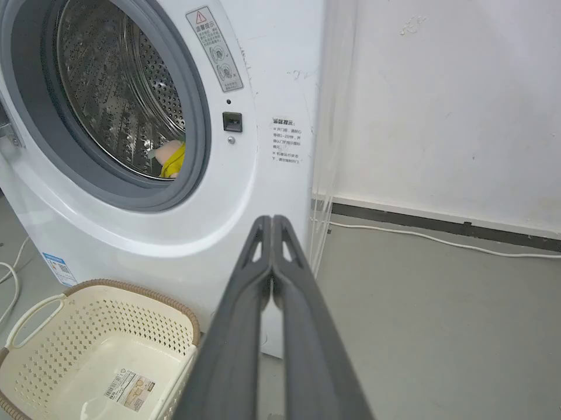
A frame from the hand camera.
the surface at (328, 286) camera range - 740 millimetres
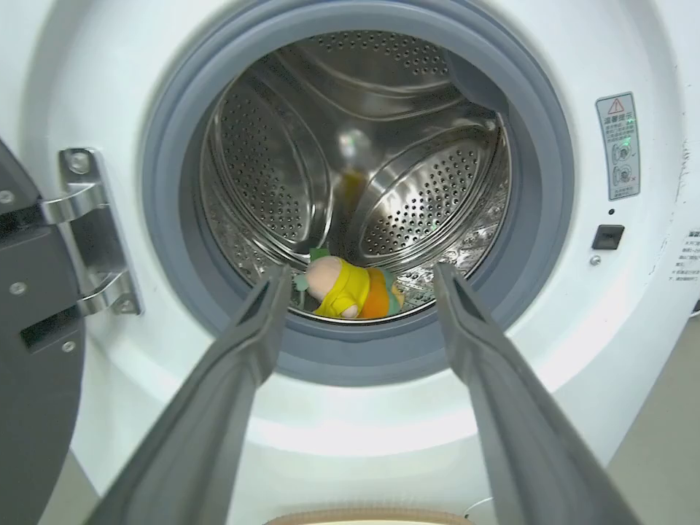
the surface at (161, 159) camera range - 261 millimetres
